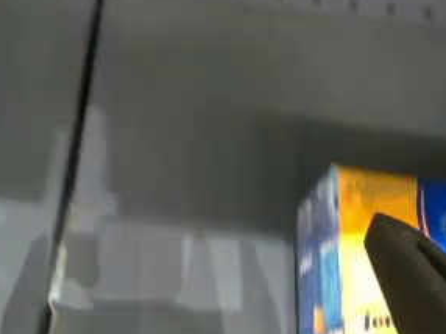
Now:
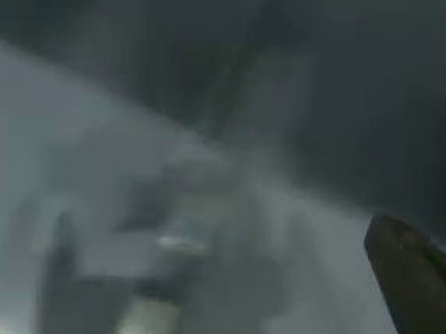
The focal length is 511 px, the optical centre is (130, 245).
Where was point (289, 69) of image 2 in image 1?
[89, 121]
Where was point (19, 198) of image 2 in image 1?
out of view
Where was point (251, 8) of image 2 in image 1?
[42, 79]
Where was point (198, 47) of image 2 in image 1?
[4, 125]
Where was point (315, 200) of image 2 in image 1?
[144, 226]
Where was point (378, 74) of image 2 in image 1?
[165, 105]
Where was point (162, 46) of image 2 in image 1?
out of view
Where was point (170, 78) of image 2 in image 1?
out of view
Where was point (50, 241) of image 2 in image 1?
out of view
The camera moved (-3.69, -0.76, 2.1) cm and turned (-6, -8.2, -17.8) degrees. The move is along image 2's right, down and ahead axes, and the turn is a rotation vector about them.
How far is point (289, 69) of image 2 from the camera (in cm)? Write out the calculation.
Match in image 1: (89, 121)
Lens distortion: small
Corrected for the turn = (89, 121) rotated by (6, 8.2, 17.8) degrees = (211, 67)
Disparity in x = 211 - 289 = -78 px
Pixels from centre = 211 - 130 = 81 px
Depth = (focal length * move right - pixels from centre * move ahead) / disparity = (511 * (-3.69) - 81 * 2.1) / (-78) = (-1885.59 - 170.1) / (-78) = -2055.69 / (-78) = 26.4 cm
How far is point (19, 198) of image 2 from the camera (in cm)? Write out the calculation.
Match in image 1: out of view, so can't triangulate
Estimated depth ~ 24.1 cm
